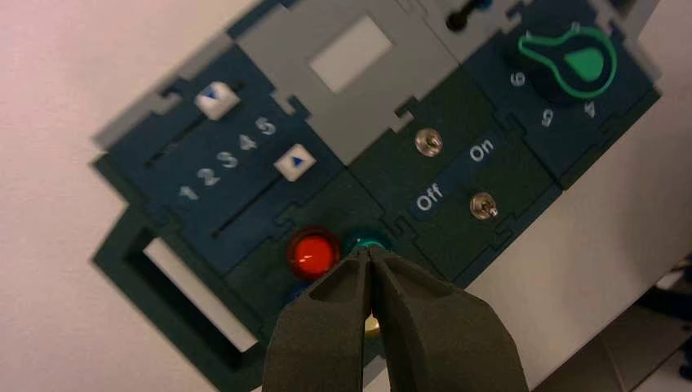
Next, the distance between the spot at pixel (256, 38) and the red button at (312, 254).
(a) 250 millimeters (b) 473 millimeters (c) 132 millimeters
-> c
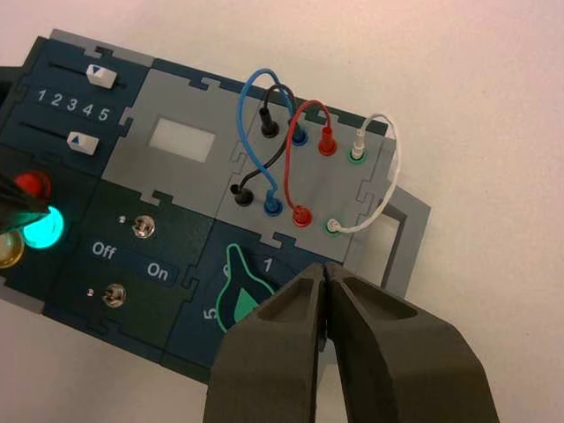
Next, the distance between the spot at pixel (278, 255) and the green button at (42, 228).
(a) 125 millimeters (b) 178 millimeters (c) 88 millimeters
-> b
